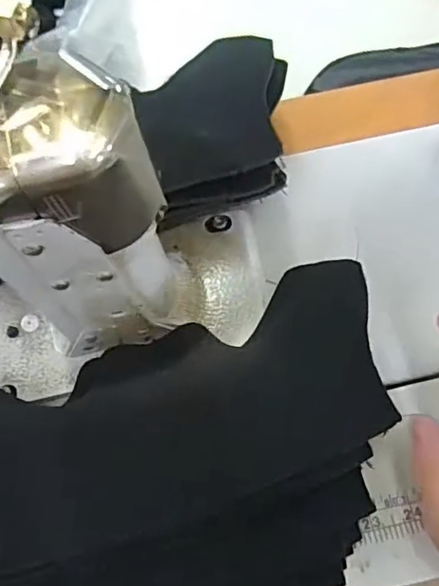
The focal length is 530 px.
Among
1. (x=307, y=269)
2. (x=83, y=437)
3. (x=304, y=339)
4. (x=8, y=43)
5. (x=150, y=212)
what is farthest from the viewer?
(x=307, y=269)

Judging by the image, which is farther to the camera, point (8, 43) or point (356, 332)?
point (356, 332)

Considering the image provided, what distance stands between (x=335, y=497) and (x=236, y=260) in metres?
0.169

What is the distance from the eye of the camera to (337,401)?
269 mm

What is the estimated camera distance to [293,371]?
0.281 metres

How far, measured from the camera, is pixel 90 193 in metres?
0.206

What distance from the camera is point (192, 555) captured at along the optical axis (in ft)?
0.836

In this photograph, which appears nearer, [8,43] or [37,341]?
[8,43]

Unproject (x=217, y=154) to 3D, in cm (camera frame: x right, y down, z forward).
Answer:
(0.0, -7.7, 32.3)

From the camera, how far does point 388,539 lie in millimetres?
277

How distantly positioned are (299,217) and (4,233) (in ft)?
0.699

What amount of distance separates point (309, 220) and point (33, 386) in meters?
0.211

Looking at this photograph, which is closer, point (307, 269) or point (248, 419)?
point (248, 419)

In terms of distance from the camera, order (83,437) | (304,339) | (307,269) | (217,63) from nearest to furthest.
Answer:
(83,437), (304,339), (307,269), (217,63)

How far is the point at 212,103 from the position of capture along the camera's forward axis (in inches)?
13.77

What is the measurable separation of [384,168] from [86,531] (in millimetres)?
296

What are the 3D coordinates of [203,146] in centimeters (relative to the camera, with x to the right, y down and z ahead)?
(-0.8, -8.1, 32.6)

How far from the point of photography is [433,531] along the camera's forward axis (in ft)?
0.761

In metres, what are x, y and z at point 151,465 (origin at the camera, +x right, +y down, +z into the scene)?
(-0.035, 0.089, 0.265)

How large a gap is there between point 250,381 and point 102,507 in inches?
3.96

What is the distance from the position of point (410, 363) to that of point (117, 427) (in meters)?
0.188

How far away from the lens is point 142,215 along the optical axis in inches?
9.03

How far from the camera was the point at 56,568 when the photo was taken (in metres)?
0.242
